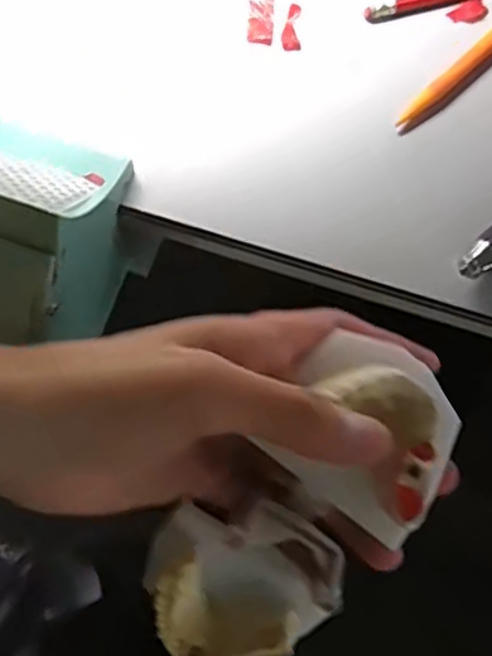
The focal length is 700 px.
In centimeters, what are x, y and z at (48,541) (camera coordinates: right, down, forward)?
(-9.7, 10.5, 35.2)

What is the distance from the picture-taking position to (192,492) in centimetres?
27.7

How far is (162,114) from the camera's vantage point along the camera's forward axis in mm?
410

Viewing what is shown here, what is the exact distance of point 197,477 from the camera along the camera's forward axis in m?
0.275

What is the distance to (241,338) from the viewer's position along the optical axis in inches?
9.71

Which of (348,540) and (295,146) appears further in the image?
(295,146)

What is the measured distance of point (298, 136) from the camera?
0.404 meters

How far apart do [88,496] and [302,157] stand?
0.237 meters

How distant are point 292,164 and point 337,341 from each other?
0.176 m

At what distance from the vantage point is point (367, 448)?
22.9cm

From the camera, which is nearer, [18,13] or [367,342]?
[367,342]

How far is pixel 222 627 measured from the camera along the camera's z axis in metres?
0.291

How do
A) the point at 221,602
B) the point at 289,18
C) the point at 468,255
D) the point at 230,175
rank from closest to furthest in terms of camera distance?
the point at 221,602 < the point at 468,255 < the point at 289,18 < the point at 230,175

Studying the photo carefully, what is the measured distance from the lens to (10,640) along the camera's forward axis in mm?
288

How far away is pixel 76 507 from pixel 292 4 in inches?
11.05

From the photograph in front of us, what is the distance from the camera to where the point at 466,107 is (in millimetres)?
372

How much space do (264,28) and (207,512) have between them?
9.84 inches

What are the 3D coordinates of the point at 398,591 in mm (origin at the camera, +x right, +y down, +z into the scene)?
(84, 146, 402)

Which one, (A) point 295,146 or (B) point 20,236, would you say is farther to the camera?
(A) point 295,146

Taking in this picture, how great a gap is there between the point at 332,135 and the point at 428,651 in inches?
11.09

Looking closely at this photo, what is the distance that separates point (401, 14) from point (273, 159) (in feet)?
0.348

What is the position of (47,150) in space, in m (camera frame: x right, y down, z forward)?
(-0.099, -0.088, 0.343)

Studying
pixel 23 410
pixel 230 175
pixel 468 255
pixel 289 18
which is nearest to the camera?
pixel 23 410
